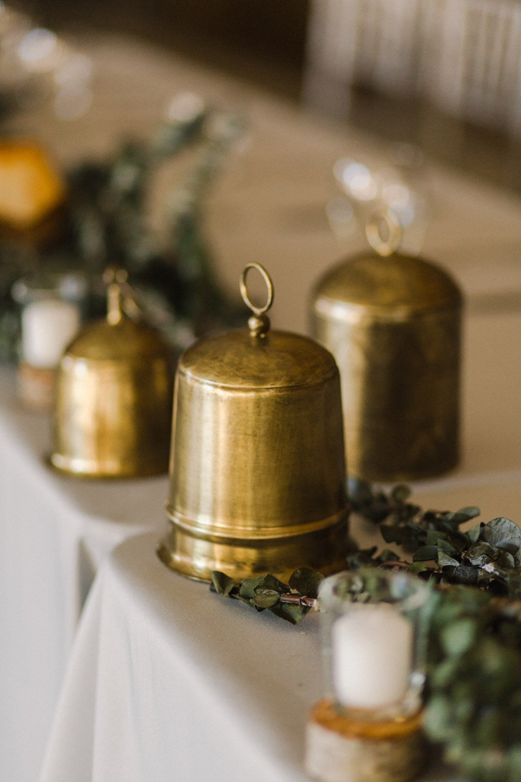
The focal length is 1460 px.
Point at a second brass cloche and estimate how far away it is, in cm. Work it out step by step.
Pixel: (394, 357)
Edge pixels: (375, 219), (411, 479)
Apparent span = sqrt((411 - 375)^2 + (479 - 219)^2) = 262 px
True span ≈ 20.5 cm
Depth = focal length * true span / apparent span = 1460 * 20.5 / 262 = 114.2 cm
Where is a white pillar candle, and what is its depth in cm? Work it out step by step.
Pixel: (371, 656)
Edge pixels: (366, 708), (375, 605)
Apparent span = sqrt((375 - 366)^2 + (708 - 605)^2) = 103 px
True span ≈ 5.5 cm
Depth = focal length * true span / apparent span = 1460 * 5.5 / 103 = 78.0 cm
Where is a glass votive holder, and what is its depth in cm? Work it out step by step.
Pixel: (46, 330)
Edge pixels: (32, 408), (56, 273)
Apparent span = sqrt((56 - 32)^2 + (408 - 273)^2) = 137 px
True span ≈ 12.4 cm
Depth = focal length * true span / apparent span = 1460 * 12.4 / 137 = 132.1 cm
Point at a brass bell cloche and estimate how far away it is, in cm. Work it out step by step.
Pixel: (256, 456)
Edge pixels: (251, 575), (263, 268)
Apparent span = sqrt((263 - 251)^2 + (575 - 268)^2) = 307 px
True span ≈ 20.1 cm
Depth = focal length * true span / apparent span = 1460 * 20.1 / 307 = 95.6 cm
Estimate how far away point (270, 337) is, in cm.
96.9
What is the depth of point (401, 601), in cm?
77.5
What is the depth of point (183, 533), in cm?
98.5
